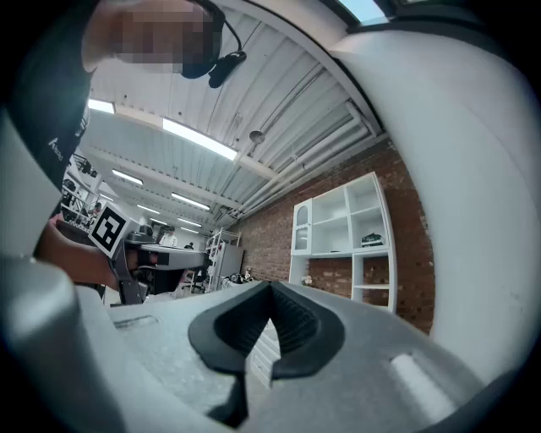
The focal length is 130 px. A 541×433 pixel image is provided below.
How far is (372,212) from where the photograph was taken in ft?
2.999

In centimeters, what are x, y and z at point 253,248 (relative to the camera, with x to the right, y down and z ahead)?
(-48.0, 88.2, 311.3)

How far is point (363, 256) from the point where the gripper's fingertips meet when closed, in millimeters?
1196

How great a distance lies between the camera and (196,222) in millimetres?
5247

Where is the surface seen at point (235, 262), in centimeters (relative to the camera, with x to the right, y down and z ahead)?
(-97.1, 130.4, 315.6)

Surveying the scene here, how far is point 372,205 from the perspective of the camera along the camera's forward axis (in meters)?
1.082

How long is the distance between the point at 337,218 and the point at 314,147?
1.003 m

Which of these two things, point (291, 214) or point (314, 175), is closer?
point (314, 175)

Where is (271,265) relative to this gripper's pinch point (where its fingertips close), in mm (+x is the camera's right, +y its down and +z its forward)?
(-2, 909, 2146)

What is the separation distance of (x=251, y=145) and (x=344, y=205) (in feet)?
5.782

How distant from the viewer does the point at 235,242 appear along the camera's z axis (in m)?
4.255

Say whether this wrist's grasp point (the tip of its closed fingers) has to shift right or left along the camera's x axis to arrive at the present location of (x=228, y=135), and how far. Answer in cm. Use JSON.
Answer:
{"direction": "left", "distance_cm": 72.1}

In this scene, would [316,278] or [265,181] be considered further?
[265,181]

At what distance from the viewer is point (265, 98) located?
4.270 ft

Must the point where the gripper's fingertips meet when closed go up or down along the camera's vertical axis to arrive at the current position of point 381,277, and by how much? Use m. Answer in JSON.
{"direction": "down", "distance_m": 0.520}

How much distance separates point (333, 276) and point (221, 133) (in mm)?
2607

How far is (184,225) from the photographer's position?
5374mm

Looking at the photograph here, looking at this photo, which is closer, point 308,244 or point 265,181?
point 308,244

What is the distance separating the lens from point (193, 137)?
154.0 centimetres

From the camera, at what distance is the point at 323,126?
1568 mm

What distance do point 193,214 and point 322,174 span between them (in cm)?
554.8

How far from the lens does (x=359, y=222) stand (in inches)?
43.32

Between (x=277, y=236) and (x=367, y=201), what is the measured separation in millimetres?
1646

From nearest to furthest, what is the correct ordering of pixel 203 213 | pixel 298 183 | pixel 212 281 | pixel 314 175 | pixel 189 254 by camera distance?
pixel 189 254 < pixel 314 175 < pixel 298 183 < pixel 212 281 < pixel 203 213

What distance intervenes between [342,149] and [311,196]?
2.779ft

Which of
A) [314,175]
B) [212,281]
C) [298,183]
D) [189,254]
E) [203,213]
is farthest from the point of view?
[203,213]

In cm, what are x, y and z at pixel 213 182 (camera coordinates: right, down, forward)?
(-159.6, -84.0, 322.2)
